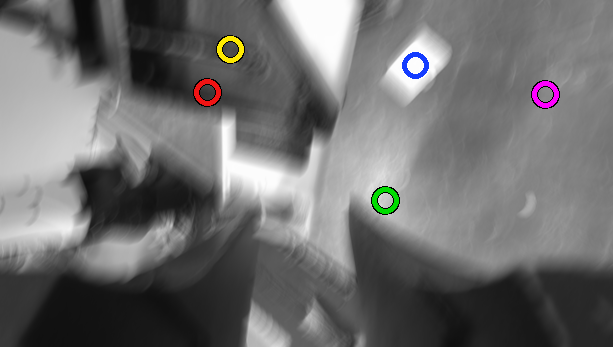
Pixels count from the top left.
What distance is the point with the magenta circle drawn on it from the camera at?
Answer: 24 cm
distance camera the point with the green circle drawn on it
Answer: 31 cm
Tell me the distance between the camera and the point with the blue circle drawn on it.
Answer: 28 cm
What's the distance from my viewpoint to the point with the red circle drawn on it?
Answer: 13 cm
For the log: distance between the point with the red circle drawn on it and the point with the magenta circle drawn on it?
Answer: 25 cm
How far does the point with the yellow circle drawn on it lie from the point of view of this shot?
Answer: 12 cm
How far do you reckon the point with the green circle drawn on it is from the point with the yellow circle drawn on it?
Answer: 23 cm
